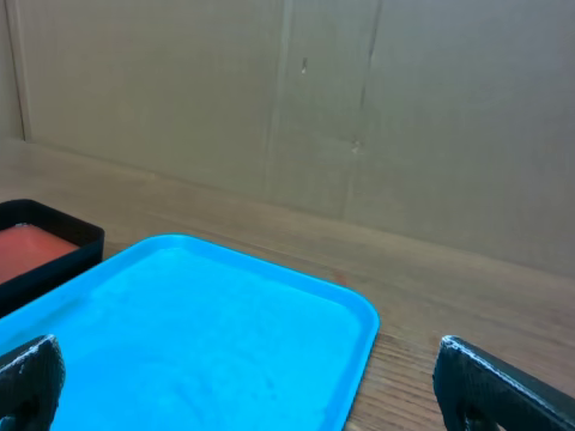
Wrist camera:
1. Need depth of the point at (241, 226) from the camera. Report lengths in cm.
57.8
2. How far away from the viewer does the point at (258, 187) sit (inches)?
26.8
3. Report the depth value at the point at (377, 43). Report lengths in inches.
21.3
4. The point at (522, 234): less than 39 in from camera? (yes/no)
Yes.
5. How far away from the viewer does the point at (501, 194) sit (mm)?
538
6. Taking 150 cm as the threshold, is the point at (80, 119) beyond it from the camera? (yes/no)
No.
